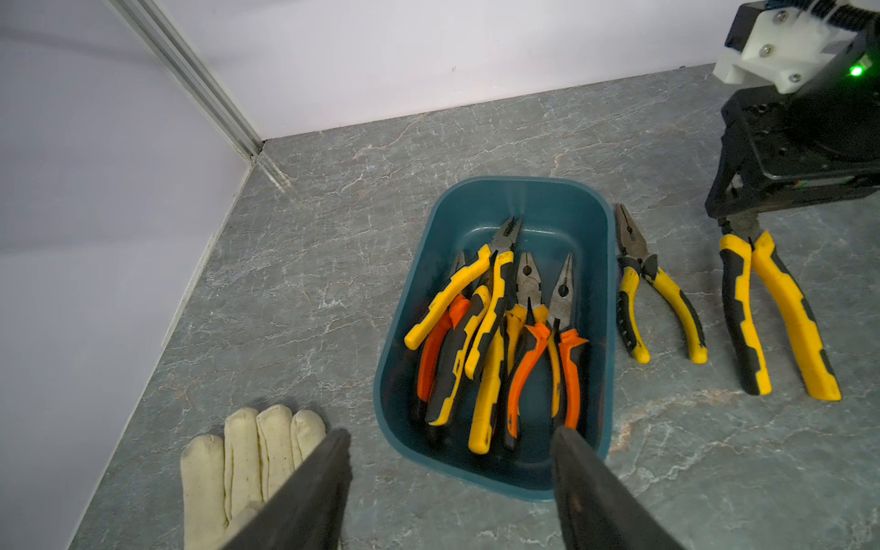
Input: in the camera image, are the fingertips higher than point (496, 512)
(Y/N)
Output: Y
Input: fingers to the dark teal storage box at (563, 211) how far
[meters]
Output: 0.272 m
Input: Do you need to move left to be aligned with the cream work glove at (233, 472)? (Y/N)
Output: Y
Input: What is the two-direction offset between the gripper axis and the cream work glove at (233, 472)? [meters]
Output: 0.191 m to the left, then 0.191 m down
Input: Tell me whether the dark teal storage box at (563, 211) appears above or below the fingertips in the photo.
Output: above
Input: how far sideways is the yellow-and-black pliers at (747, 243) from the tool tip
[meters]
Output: 0.227 m to the right
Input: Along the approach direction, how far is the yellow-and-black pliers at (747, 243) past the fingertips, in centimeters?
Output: 15.3 cm
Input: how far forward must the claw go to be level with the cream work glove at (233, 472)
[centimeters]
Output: 11.0 cm
